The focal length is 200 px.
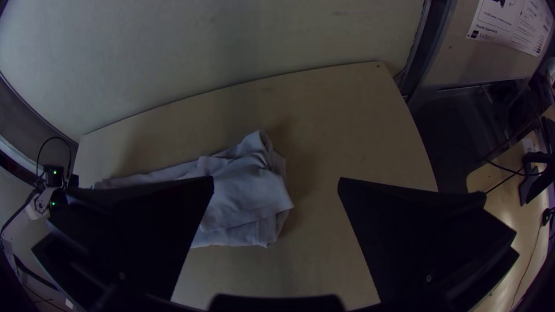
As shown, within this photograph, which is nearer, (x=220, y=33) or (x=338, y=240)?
(x=338, y=240)

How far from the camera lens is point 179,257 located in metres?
0.07

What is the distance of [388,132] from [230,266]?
0.40 meters

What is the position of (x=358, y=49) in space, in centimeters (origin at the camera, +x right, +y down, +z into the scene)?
(20.5, -20.6, 43.5)

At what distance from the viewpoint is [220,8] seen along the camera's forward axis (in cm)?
32.6

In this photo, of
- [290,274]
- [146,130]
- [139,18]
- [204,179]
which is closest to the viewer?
[204,179]

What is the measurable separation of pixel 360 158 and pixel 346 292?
9.86 inches

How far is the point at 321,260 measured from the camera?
0.907ft

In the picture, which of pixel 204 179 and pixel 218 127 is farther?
pixel 218 127

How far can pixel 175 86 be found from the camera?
49.2cm

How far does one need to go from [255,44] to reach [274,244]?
40.7 centimetres

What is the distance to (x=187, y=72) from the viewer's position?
0.46 metres

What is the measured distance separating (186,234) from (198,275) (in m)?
0.34

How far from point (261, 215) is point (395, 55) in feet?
1.70

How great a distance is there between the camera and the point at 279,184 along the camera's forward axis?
0.32 meters

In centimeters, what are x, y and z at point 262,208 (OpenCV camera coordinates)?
(-2.3, 13.0, 31.7)

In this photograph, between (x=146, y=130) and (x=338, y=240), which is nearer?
(x=338, y=240)

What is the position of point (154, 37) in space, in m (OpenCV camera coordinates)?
(-0.275, -0.213, 0.350)

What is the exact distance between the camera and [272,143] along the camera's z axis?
15.47 inches

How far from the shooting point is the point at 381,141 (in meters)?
0.35

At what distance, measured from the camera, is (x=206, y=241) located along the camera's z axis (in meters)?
0.29

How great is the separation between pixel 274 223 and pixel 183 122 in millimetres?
330

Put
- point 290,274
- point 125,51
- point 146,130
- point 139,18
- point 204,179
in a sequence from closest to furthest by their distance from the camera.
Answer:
1. point 204,179
2. point 290,274
3. point 139,18
4. point 125,51
5. point 146,130
